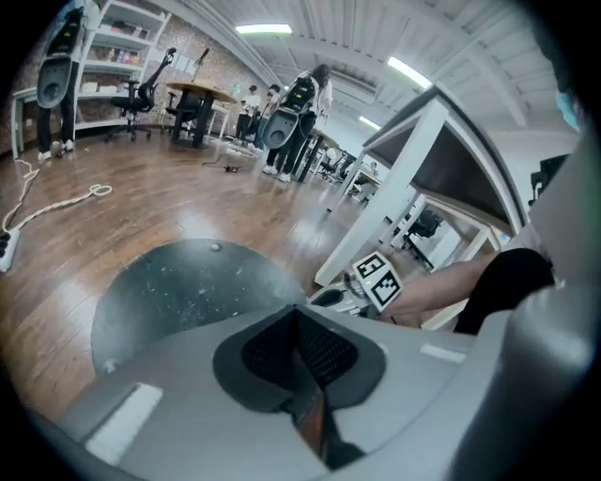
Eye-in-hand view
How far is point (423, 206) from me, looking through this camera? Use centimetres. 125 centimetres
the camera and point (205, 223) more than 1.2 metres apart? No
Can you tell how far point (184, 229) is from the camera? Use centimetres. 45 centimetres
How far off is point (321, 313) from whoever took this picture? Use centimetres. 9 centimetres
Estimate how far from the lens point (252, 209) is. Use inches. 31 inches
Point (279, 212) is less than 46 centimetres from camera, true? No
